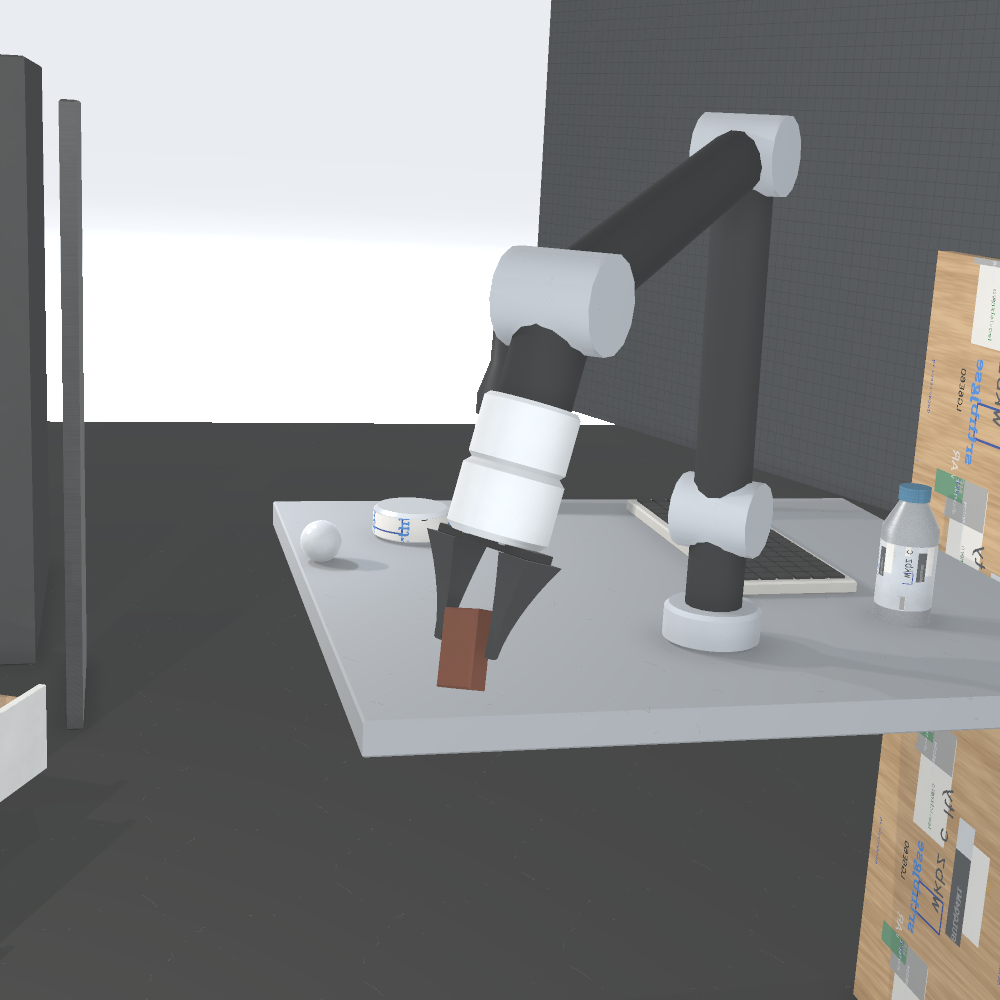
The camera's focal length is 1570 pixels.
Depth to the bottle at (x=907, y=560), please.
(A) 1.49 metres
(B) 2.40 metres
-> A
What's the z-distance of the ball at (x=321, y=541) from the camera?
(A) 1.60 metres
(B) 0.57 metres
(C) 0.96 metres
(D) 0.34 metres
-> A
Range to the block at (x=464, y=648)?
(A) 0.70 metres
(B) 1.50 metres
(C) 0.48 metres
(D) 1.03 metres
-> D
Kindly provide the distance between the spot at (x=398, y=524) and the bottle at (x=907, y=560).
(A) 0.31 metres
(B) 0.54 metres
-> B
farther from camera: the spot at (x=894, y=369) than the spot at (x=804, y=549)?
(A) No
(B) Yes
-> B
Range to the can at (x=408, y=520)?
(A) 1.69 metres
(B) 1.15 metres
-> A
